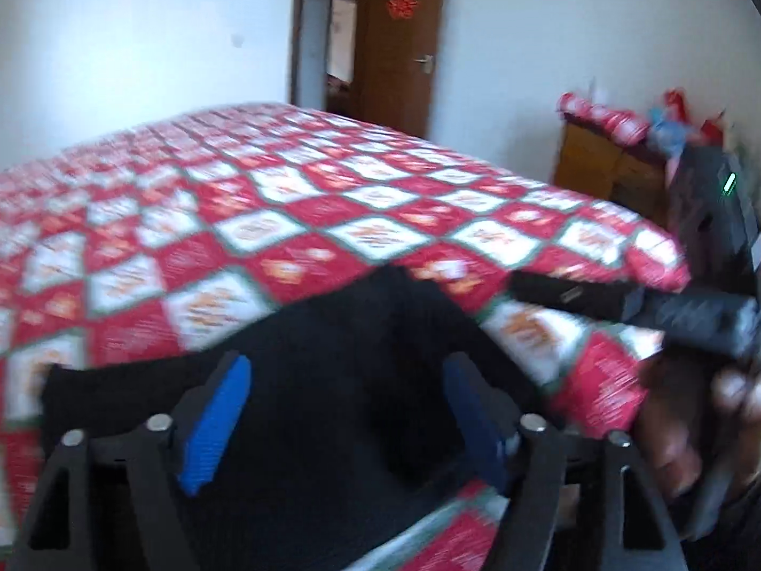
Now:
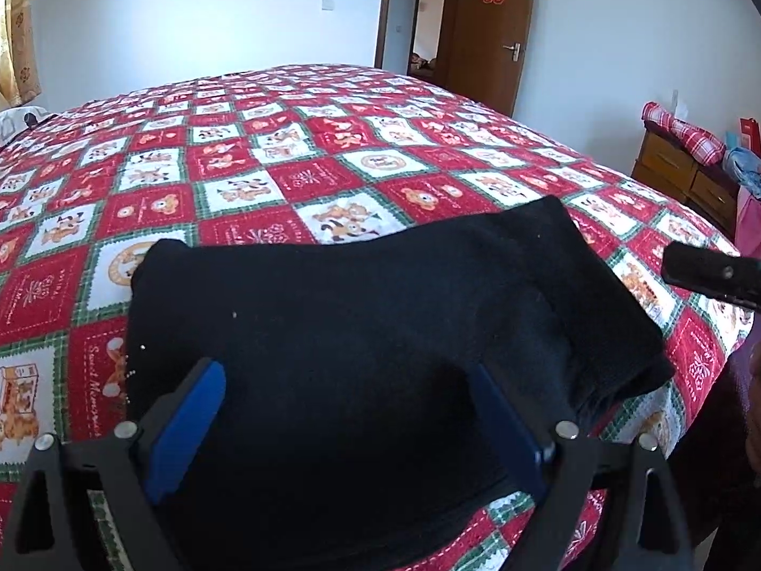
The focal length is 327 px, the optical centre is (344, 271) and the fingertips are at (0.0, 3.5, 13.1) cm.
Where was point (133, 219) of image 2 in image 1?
[38, 326]
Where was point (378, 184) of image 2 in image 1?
[247, 259]
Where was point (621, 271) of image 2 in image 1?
[505, 311]
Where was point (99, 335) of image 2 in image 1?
[23, 442]
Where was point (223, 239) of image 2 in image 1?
[106, 341]
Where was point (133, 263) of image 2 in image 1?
[39, 374]
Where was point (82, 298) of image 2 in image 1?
[6, 409]
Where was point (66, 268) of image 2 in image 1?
out of view
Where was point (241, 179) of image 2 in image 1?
[126, 270]
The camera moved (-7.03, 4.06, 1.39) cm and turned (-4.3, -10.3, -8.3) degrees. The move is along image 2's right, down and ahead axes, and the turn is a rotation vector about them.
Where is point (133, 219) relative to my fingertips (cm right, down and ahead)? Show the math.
Match in image 1: (38, 326)
Lens distortion: too large to triangulate
Depth by eye ≈ 24.5 cm
Right of the camera ≈ -18.8 cm
Down from the camera ≈ -4.6 cm
Offset = (right, down, depth) − fingertips = (-18.8, -4.6, 24.5) − (0.0, 3.5, 13.1) = (-18.8, -8.1, 11.4) cm
Between the fingers? no
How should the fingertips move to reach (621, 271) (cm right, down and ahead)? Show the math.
Match in image 1: (505, 311)
Lens distortion: too large to triangulate
Depth by eye ≈ 21.7 cm
Right of the camera ≈ 25.1 cm
Down from the camera ≈ 0.0 cm
Offset = (right, down, depth) − fingertips = (25.1, 0.0, 21.7) − (0.0, 3.5, 13.1) = (25.1, -3.5, 8.6) cm
Between the fingers? no
